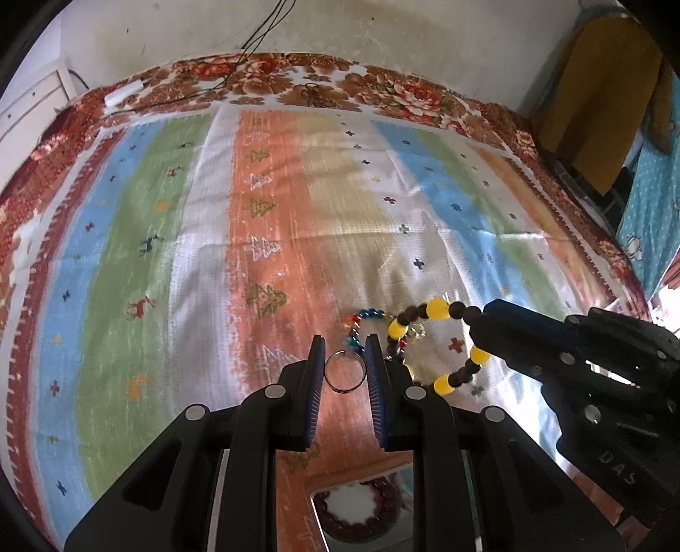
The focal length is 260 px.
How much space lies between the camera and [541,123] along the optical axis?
29.03 inches

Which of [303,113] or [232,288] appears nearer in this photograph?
[232,288]

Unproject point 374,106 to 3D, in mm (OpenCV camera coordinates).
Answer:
(87, -506, 633)

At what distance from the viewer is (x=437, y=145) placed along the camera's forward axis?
584 mm

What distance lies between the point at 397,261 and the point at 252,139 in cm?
34.1

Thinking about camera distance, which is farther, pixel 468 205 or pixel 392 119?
pixel 392 119

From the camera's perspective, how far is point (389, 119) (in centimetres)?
60.9

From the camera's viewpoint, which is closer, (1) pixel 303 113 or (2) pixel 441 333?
(2) pixel 441 333

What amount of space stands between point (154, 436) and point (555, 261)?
716 mm

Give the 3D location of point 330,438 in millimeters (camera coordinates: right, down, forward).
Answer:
(-13, 136, 195)

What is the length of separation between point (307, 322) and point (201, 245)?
0.15 meters

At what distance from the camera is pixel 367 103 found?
63.1 centimetres

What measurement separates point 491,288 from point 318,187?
11.46 inches

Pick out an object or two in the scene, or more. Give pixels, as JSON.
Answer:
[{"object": "open box", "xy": [361, 510]}, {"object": "thin metal ring", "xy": [344, 376]}]

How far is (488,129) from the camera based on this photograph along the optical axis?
0.78 m

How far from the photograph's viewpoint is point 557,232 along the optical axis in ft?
1.76

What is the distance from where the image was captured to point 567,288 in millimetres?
399

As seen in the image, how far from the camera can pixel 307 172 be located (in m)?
0.38
